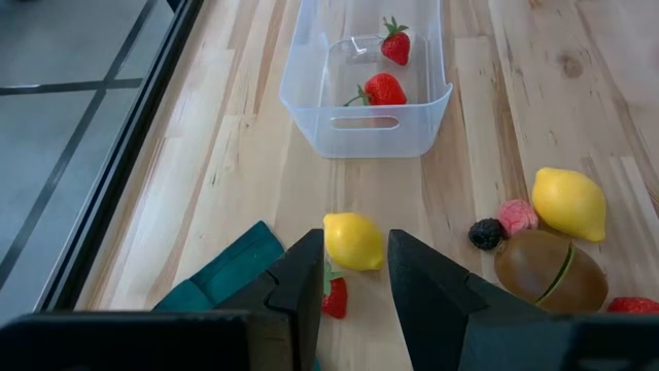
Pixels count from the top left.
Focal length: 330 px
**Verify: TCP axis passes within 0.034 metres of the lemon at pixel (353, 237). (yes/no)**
No

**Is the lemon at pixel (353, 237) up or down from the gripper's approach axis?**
Down.

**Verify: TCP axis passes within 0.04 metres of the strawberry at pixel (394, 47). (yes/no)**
No

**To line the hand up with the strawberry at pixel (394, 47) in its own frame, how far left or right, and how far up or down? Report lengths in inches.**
Right: 2.3 inches; up: 3.0 inches.

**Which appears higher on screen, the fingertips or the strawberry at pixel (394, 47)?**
The strawberry at pixel (394, 47).

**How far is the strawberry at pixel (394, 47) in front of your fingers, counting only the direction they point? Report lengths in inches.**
Approximately 11.8 inches.

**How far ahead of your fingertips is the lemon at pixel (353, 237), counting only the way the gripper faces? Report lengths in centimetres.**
13.6 centimetres.

